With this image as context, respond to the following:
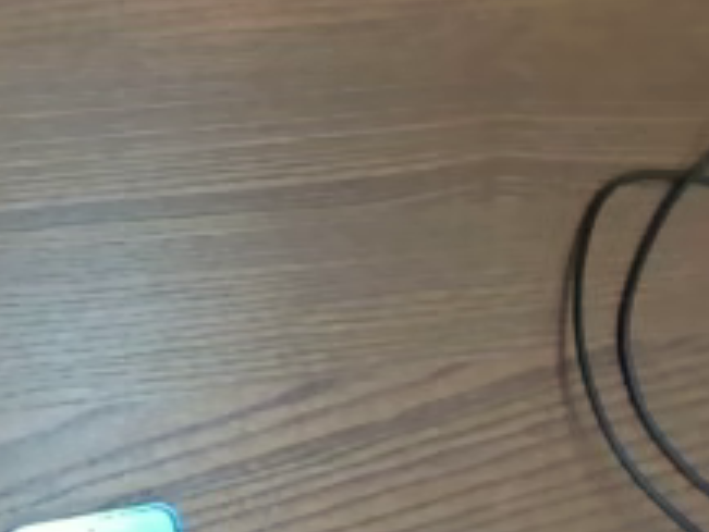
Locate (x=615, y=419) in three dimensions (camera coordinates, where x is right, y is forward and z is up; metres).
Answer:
(0.125, 0.567, -0.076)

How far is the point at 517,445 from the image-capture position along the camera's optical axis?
1.774ft

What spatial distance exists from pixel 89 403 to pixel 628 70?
0.356 m

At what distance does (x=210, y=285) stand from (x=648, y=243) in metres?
0.244

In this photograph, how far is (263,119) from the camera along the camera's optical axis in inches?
20.71

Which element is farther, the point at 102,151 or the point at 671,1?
the point at 671,1

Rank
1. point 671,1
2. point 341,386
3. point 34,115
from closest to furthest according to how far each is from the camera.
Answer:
point 34,115 → point 341,386 → point 671,1

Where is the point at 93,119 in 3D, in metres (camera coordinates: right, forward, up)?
(-0.123, 0.489, 0.069)

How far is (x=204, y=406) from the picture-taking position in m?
0.479

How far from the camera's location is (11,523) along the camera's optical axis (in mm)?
431

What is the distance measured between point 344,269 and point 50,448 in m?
0.167

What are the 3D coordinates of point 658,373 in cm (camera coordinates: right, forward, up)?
(14.9, 58.5, -5.4)

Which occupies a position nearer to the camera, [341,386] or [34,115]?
[34,115]

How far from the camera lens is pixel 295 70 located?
541 millimetres

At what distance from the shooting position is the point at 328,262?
52.2 cm

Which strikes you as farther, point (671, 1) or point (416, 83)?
point (671, 1)

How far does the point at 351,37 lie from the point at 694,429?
0.264m

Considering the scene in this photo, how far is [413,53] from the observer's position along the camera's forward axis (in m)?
0.573

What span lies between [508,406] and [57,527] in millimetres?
229

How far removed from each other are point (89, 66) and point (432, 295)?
7.92 inches

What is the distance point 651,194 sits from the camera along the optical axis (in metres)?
0.612

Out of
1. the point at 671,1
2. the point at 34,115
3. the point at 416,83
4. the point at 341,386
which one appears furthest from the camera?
the point at 671,1

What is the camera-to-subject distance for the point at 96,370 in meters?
0.461
